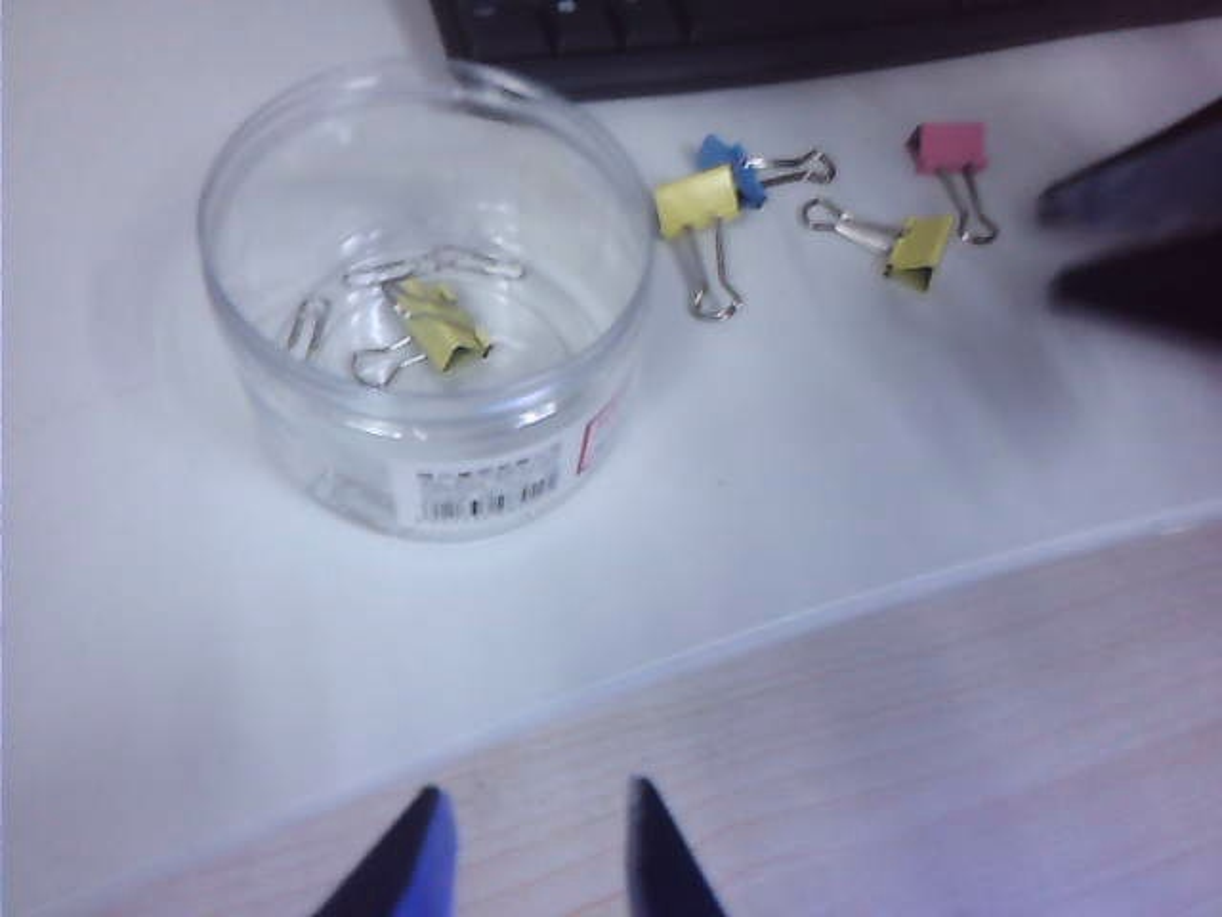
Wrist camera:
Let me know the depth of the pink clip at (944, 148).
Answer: 0.31 m
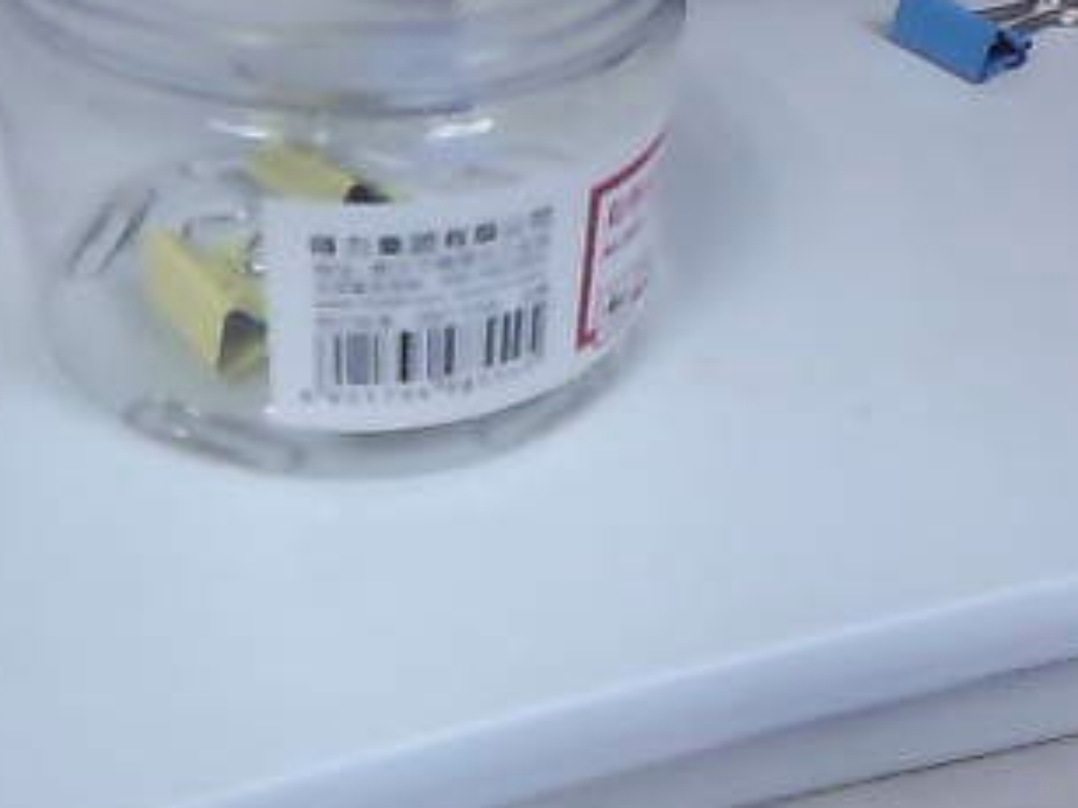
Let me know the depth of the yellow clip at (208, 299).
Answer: 0.21 m
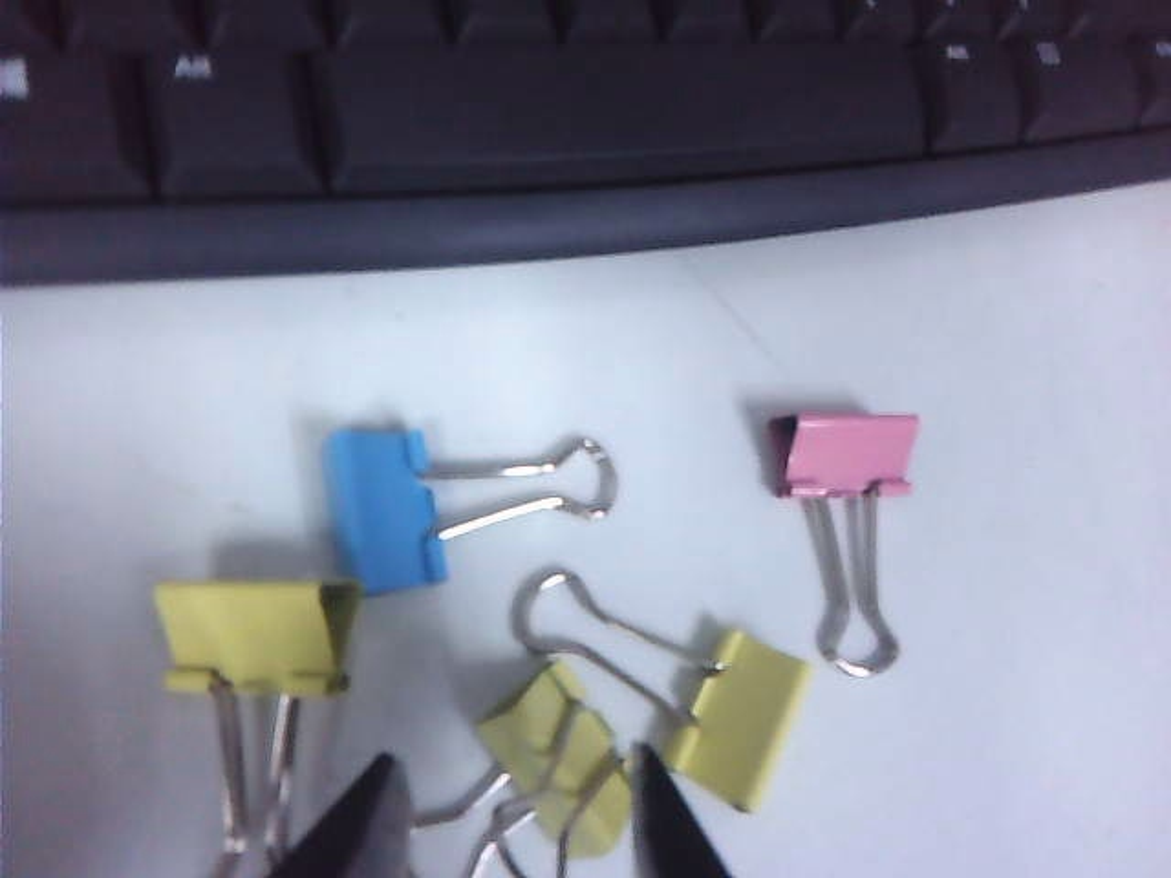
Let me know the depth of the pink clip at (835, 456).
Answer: 0.15 m
